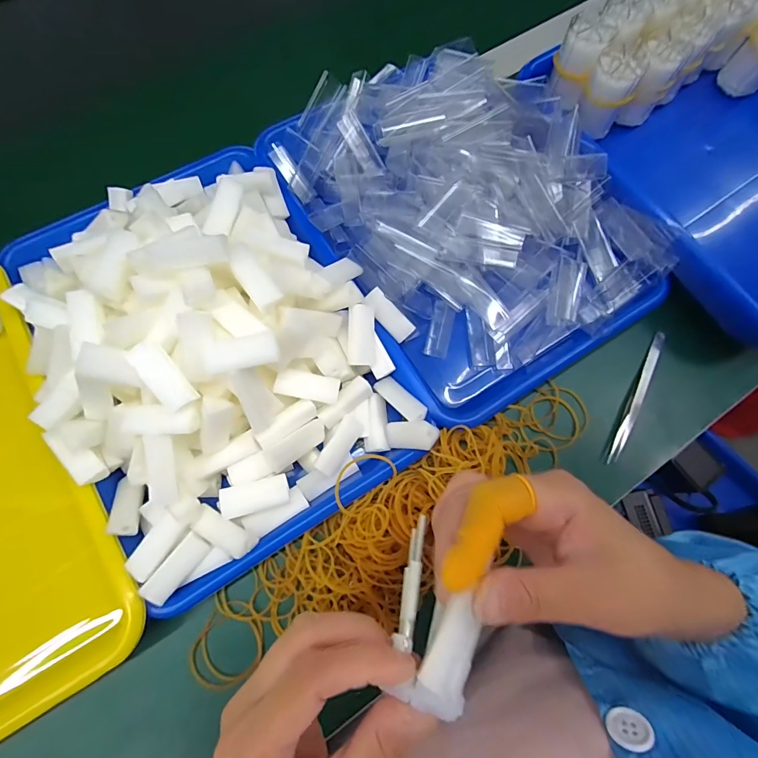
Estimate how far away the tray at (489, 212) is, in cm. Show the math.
Edges: (326, 71), (546, 378)
Actual size ≈ 33.3 cm
Size in the image = √((546 - 326)² + (378 - 71)²) = 378 px
Focal length ≈ 390 px
Distance = focal length × actual size / size in the image = 390 × 33.3 / 378 = 34.4 cm
